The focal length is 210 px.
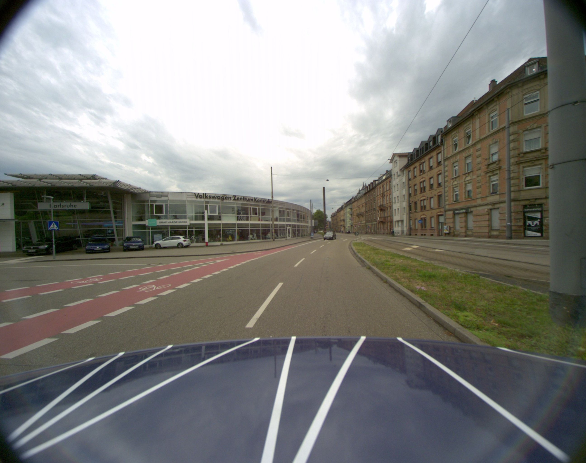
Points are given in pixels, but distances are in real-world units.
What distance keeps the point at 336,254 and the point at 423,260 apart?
5.81m

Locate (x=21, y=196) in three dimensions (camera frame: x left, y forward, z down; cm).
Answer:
(3118, 2353, -424)

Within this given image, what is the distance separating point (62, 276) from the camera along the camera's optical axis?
1004 cm

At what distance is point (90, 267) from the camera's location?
12.7 m

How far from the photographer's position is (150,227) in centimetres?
2741

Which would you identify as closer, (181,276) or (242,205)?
(181,276)

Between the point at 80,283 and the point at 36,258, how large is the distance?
58.2 feet

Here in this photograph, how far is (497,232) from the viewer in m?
22.7

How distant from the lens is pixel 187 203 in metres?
27.9

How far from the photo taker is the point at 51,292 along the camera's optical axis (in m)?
6.98

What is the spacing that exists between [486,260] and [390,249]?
21.3 ft

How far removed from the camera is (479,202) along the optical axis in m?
24.7

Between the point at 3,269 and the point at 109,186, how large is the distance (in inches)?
470

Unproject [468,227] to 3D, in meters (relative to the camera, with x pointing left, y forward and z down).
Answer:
(-22.89, 27.03, -0.87)

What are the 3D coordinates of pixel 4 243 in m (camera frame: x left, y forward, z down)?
(30.15, 21.41, 0.99)

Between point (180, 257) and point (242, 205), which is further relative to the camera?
point (242, 205)

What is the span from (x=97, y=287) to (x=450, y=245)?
24018 millimetres

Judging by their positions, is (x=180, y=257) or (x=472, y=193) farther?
(x=472, y=193)

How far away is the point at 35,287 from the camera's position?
25.7 feet

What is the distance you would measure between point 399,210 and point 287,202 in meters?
26.2

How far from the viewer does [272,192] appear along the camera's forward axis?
34358 mm

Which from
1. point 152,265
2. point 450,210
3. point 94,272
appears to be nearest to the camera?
point 94,272

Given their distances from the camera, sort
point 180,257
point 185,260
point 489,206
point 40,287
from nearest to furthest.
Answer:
point 40,287 < point 185,260 < point 180,257 < point 489,206
